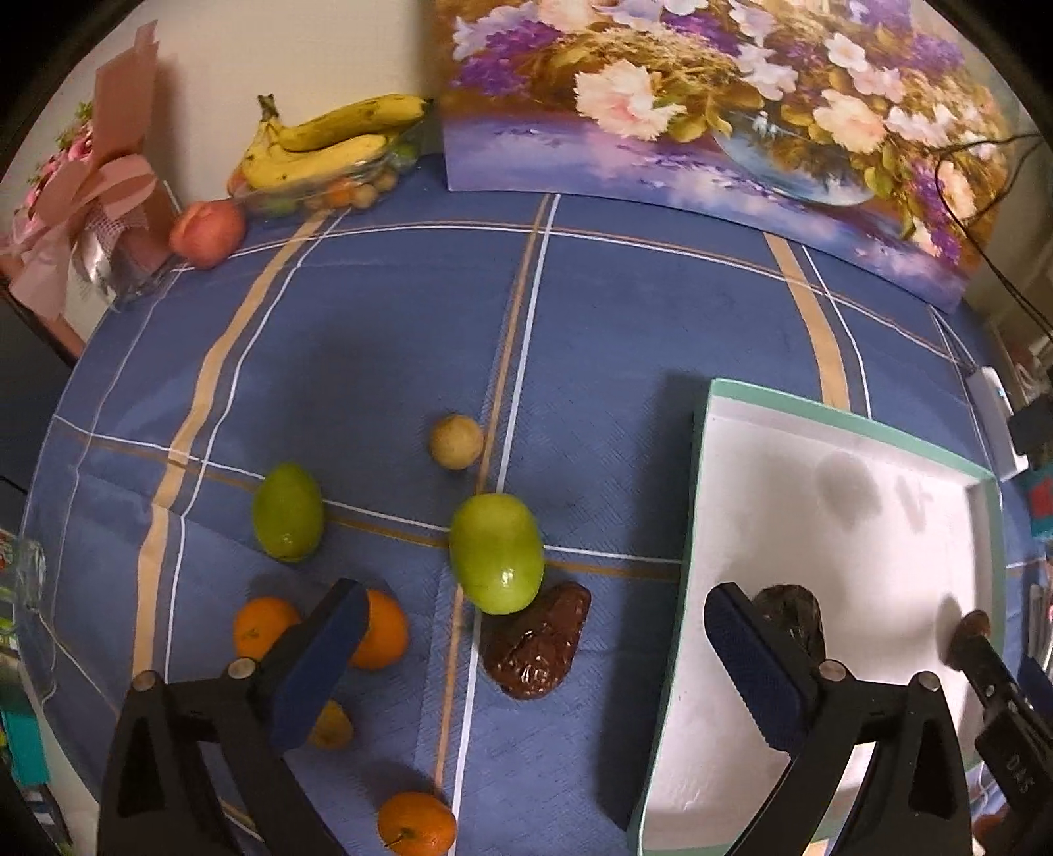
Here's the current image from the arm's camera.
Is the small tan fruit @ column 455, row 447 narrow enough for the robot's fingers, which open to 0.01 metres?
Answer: No.
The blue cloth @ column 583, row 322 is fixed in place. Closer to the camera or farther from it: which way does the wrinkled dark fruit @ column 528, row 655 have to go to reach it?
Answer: Farther.
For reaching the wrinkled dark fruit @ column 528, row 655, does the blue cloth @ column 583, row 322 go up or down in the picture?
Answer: Down.
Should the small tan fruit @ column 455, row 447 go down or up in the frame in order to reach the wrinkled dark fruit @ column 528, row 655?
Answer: Down.
